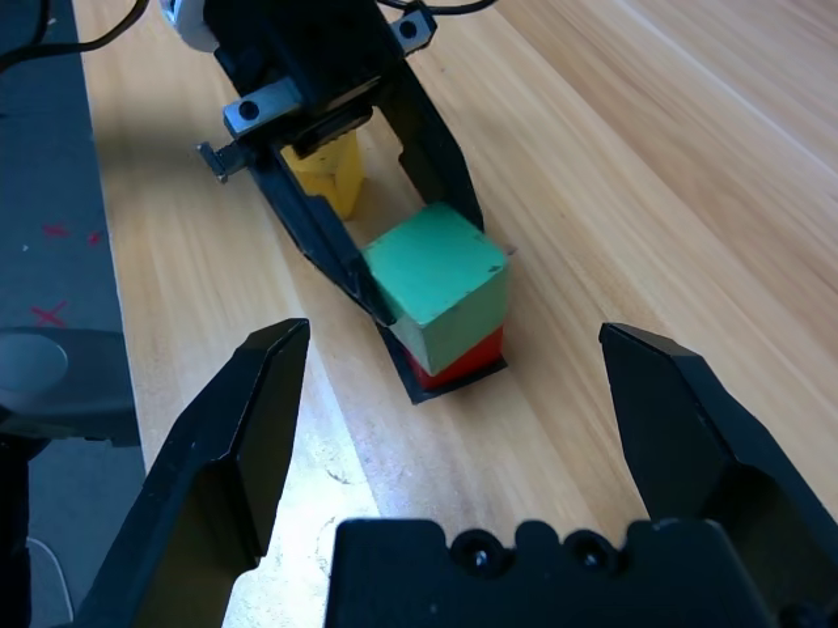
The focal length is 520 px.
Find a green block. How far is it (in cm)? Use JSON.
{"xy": [440, 274], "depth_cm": 18.3}
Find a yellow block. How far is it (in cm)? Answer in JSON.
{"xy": [330, 173], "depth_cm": 26.8}
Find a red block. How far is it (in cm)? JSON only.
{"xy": [473, 365], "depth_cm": 24.1}
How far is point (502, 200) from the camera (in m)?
0.301
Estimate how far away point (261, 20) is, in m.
0.165
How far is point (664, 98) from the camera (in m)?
0.333
